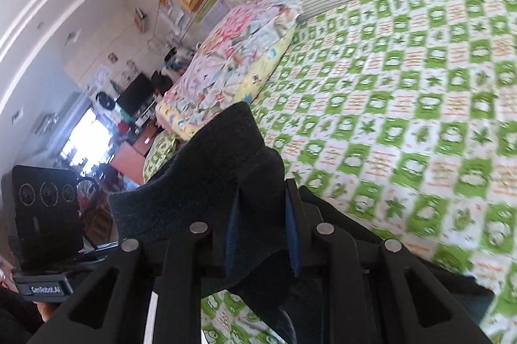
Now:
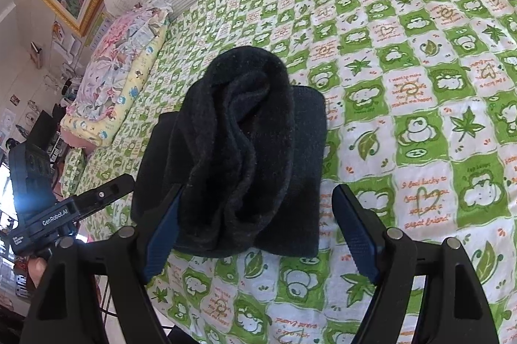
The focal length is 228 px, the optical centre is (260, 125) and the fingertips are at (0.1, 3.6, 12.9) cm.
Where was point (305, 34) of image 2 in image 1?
[487, 130]
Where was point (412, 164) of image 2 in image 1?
out of view
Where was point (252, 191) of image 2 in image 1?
out of view
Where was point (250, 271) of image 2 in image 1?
out of view
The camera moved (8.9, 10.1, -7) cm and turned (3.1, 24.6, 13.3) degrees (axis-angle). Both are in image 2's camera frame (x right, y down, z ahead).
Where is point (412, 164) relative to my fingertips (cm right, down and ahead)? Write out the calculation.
Same point in image 1: out of view, so can't triangulate
Depth: about 12.2 cm
Right of the camera: about 9.9 cm
Down from the camera: about 2.5 cm
From the fingertips = (right, down, depth) - fingertips = (9.9, 2.5, 12.2) - (0.1, 3.6, 12.9) = (9.8, -1.1, -0.7) cm
Between the fingers? no
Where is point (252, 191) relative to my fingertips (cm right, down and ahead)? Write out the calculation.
Same point in image 1: out of view, so can't triangulate
Depth: about 13.4 cm
Right of the camera = (x - centre x) * depth / focal length = (252 - 260) * 13.4 / 228 = -0.5 cm
Down from the camera = (y - centre y) * depth / focal length = (191 - 125) * 13.4 / 228 = 3.9 cm
From the fingertips = (right, down, depth) - fingertips = (-0.5, 3.9, 13.4) - (0.1, 3.6, 12.9) = (-0.6, 0.3, 0.5) cm
Between the fingers? yes
